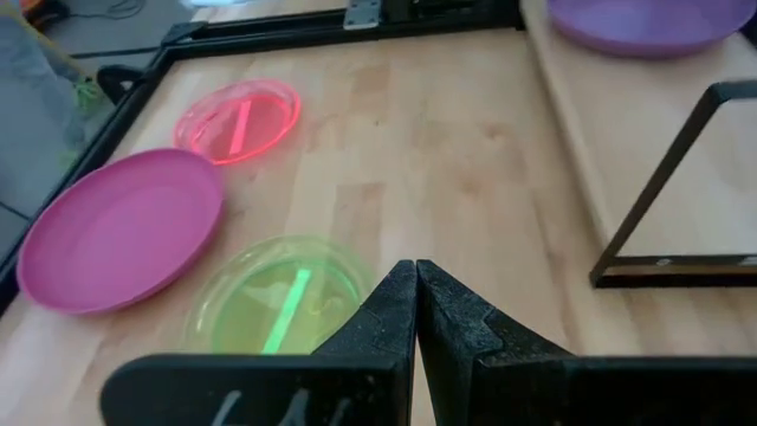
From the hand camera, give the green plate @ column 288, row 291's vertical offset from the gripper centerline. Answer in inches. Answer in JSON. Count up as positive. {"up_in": -4.6}
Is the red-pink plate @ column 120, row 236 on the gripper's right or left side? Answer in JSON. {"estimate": "left"}
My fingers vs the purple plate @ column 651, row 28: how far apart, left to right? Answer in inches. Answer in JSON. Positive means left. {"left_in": -10.4}
